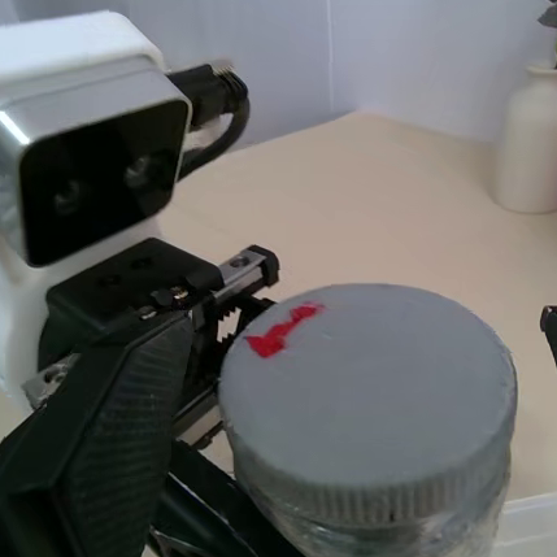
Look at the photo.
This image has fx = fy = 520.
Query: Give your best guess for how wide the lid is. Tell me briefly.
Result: About 45 mm, judging by the image.
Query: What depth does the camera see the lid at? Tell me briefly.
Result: It's roughly 78 mm from the lens.
